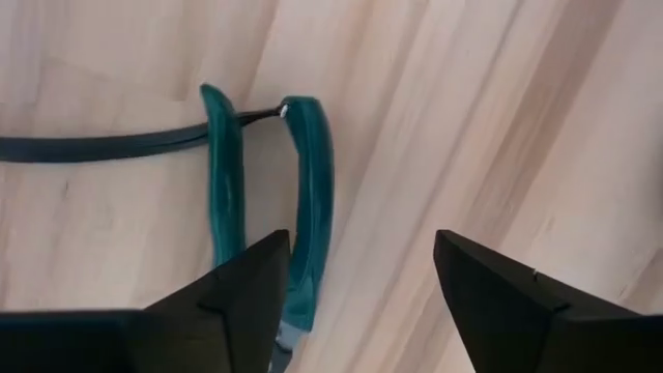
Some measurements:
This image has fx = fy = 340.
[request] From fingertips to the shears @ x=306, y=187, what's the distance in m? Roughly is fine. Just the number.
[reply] 0.03
